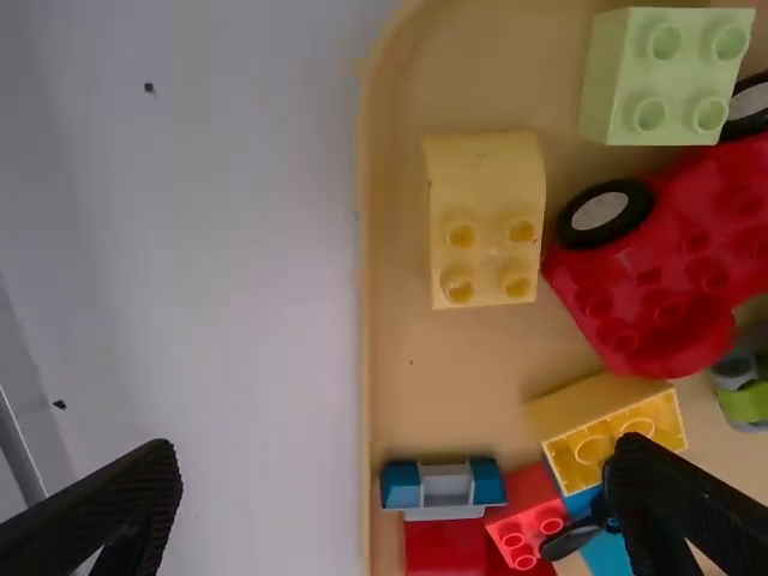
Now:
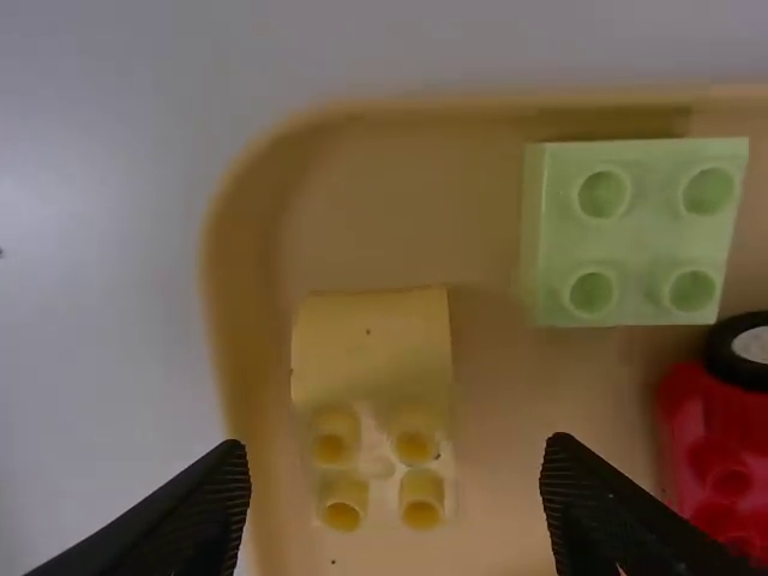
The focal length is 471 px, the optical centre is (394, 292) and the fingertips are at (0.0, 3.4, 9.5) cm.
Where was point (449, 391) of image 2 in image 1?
[543, 197]
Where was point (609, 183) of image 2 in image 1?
[668, 35]
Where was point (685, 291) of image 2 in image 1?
[707, 115]
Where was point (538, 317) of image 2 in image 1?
[608, 138]
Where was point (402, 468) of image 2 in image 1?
[511, 250]
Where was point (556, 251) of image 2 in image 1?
[631, 84]
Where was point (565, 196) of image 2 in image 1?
[640, 42]
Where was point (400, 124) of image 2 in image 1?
out of view
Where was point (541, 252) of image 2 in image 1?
[619, 85]
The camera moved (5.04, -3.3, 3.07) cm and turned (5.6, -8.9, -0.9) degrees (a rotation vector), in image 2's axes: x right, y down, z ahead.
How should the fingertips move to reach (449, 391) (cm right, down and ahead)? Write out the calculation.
Same point in image 1: (543, 197)
Lens distortion: small
Corrected for the turn = (543, 197) rotated by (-5.6, 8.9, 0.9) degrees = (627, 243)
Parallax in x = 627 − 449 = 178 px
Pixels from centre = 627 − 394 = 233 px
Depth = (focal length × move right − pixels from centre × move ahead) / parallax = (471 × 5.04 − 233 × 3.07) / 178 = (2373.84 − 715.31) / 178 = 1658.53 / 178 = 9.3 cm
Right of the camera = (x − centre x) × depth / focal length = (449 − 394) × 9.3 / 471 = 1.1 cm
Down from the camera = (y − centre y) × depth / focal length = (391 − 292) × 9.3 / 471 = 2.0 cm
From the fingertips = (right, down, depth) − fingertips = (1.1, 2.0, 9.3) − (0.0, 3.4, 9.5) = (1.1, -1.4, -0.2) cm
Between the fingers? maybe
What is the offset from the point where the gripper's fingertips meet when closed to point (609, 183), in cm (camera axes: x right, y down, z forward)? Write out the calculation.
Same point in image 1: (668, 35)
Lens distortion: small
Corrected for the turn = (668, 35) rotated by (-5.6, 8.9, 0.9) degrees = (763, 73)
Parallax in x = 763 − 609 = 154 px
Pixels from centre = 763 − 394 = 369 px
Depth = (focal length × move right − pixels from centre × move ahead) / parallax = (471 × 5.04 − 369 × 3.07) / 154 = (2373.84 − 1132.83) / 154 = 1241.01 / 154 = 8.1 cm
Right of the camera = (x − centre x) × depth / focal length = (609 − 394) × 8.1 / 471 = 3.7 cm
Down from the camera = (y − centre y) × depth / focal length = (183 − 292) × 8.1 / 471 = -1.9 cm
From the fingertips = (right, down, depth) − fingertips = (3.7, -1.9, 8.1) − (0.0, 3.4, 9.5) = (3.7, -5.3, -1.4) cm
Between the fingers? no
